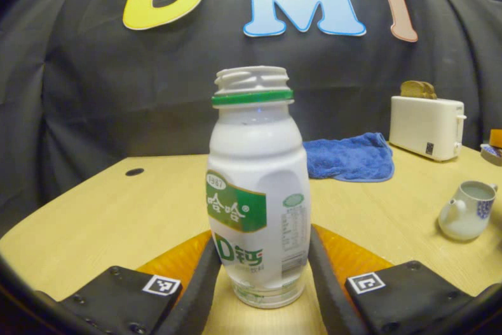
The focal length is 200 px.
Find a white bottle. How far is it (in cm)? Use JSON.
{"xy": [257, 183], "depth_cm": 8.1}
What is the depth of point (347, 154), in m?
0.426
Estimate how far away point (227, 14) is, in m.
0.482
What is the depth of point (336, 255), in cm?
9.3
